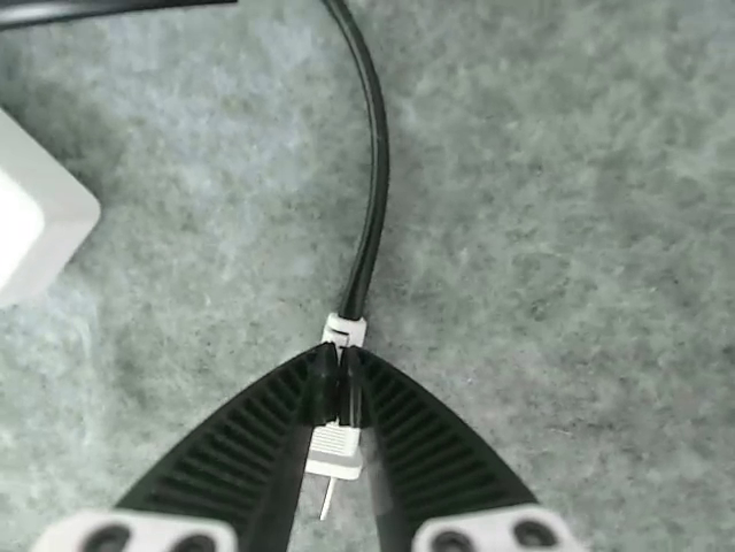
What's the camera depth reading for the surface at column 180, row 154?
115 millimetres
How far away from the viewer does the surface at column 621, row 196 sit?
113 millimetres
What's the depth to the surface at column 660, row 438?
130 millimetres
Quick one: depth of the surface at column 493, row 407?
130 millimetres
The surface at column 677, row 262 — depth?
117 millimetres
